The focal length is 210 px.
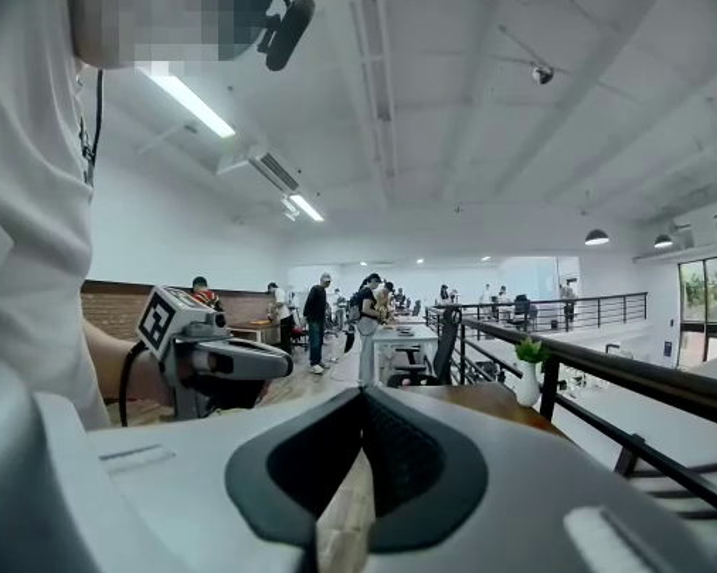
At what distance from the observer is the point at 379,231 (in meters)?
4.994

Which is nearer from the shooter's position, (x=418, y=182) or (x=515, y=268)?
(x=418, y=182)

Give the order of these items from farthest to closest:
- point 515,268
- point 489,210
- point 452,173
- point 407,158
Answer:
point 515,268, point 489,210, point 452,173, point 407,158

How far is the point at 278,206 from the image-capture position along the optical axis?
3867mm

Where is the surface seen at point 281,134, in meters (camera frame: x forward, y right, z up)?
(2.469, -1.063, 2.061)

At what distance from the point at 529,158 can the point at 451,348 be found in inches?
149.33

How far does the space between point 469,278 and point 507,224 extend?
169.1cm

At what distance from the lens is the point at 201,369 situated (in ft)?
0.712

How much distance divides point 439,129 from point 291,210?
2.672 metres

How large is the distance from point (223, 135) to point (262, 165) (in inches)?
23.12

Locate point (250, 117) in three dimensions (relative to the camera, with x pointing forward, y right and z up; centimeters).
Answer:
(205.2, -133.6, 205.1)

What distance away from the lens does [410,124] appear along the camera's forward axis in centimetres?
242.5

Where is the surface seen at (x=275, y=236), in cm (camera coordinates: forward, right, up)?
(516.6, -209.6, 126.6)

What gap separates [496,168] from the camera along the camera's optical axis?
3.264 metres

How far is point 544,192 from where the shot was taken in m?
3.711

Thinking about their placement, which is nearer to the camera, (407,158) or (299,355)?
(407,158)

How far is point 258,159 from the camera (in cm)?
210.1

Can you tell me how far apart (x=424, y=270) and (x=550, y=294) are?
4.114m

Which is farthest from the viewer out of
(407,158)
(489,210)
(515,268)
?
(515,268)

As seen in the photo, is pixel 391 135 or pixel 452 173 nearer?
pixel 391 135

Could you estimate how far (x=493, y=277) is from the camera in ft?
17.087

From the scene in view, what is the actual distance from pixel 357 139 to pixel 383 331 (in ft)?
9.090

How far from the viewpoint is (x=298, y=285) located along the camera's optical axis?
5523 millimetres
